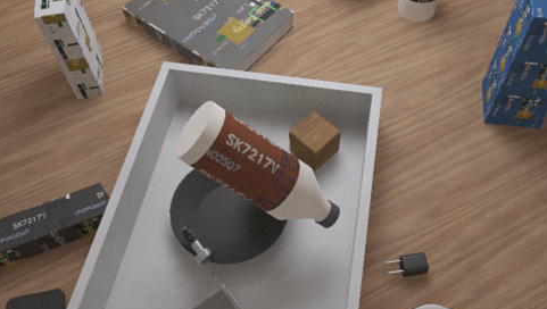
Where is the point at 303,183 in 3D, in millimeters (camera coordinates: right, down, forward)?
(31, 30, 600)

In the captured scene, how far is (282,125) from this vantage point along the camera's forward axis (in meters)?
0.80

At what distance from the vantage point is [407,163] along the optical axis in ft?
2.50

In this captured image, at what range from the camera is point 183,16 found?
88.5 centimetres

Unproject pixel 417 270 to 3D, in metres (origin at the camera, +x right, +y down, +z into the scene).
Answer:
(0.169, 0.136, 0.664)

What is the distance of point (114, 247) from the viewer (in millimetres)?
671

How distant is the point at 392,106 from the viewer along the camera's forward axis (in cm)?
81.2

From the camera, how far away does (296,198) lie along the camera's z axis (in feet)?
1.96

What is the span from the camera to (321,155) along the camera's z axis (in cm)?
73.4

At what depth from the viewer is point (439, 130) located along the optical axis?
2.581 feet

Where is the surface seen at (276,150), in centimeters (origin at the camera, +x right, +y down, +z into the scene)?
(0.4, -0.5, 59.5)

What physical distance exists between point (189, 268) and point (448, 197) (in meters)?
0.34

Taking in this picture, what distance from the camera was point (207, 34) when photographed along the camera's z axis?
862mm
